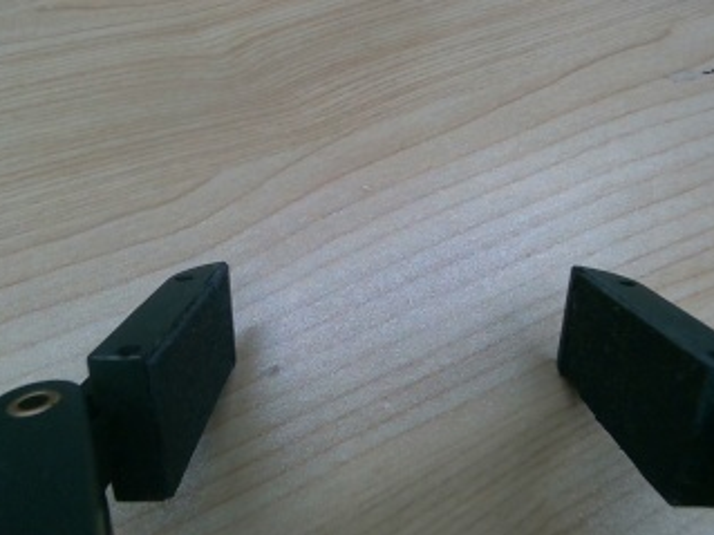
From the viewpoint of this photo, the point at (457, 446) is 104 mm away.
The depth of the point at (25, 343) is 111 mm.
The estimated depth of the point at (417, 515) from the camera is 97 mm.
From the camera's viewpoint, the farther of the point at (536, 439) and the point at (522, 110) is the point at (522, 110).
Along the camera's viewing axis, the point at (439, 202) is 131 mm out.
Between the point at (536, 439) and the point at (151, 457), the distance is 78 mm.
